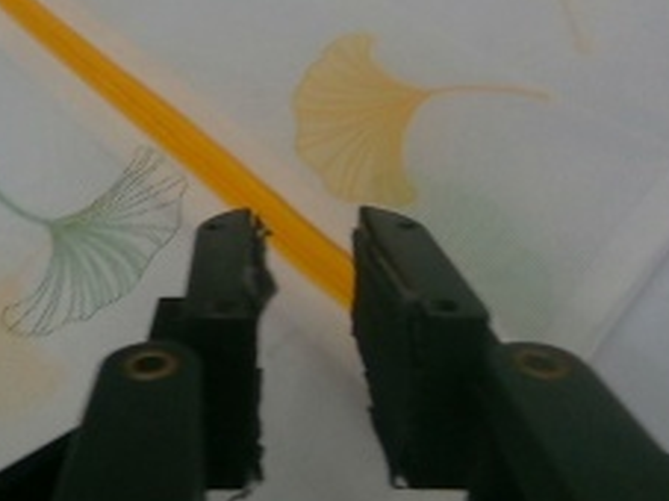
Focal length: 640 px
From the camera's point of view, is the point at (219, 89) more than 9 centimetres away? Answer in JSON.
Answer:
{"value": true}
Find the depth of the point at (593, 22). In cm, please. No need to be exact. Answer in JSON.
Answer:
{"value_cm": 17}
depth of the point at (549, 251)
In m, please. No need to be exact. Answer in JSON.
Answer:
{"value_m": 0.14}
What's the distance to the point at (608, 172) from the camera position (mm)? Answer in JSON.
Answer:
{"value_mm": 152}
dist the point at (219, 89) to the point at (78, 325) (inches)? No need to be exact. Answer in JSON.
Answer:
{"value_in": 3}
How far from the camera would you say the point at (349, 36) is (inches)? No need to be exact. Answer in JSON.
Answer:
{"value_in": 7}
